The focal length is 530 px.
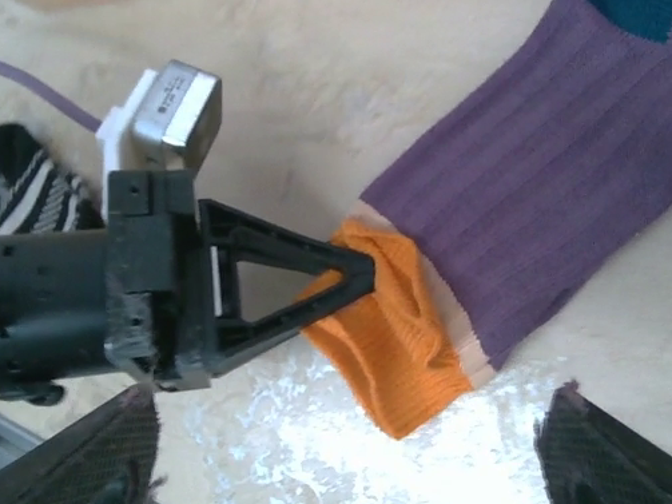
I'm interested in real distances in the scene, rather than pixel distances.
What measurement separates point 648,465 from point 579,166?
15.1 cm

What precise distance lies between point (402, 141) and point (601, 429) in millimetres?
180

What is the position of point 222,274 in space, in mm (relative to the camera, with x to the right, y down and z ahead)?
(-43, 8, 200)

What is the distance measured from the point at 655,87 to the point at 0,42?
48.5 centimetres

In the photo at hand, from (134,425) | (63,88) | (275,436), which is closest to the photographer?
(134,425)

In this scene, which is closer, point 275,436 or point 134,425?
point 134,425

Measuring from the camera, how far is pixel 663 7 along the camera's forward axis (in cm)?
18.3

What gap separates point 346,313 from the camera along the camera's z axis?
0.738ft

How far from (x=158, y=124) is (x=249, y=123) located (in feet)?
0.271

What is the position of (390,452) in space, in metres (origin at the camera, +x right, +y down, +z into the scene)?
(0.024, 0.087, 0.230)

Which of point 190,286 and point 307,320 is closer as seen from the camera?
point 190,286

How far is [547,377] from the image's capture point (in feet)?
0.656

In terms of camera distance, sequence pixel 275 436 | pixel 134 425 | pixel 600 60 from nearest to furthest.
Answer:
pixel 134 425 → pixel 600 60 → pixel 275 436

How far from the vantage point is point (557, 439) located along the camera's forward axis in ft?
0.293

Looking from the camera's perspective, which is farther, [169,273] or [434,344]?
[434,344]

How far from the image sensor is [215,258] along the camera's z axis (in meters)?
0.199

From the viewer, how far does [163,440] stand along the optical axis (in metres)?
0.301

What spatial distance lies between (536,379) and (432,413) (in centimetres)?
4.3

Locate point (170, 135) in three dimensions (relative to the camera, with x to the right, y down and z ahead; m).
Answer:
(-0.066, -0.046, 0.210)

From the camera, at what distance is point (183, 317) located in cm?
18.3

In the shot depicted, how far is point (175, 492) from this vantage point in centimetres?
29.4

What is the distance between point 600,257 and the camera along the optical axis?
0.624 ft

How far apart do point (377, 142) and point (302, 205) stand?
50 millimetres
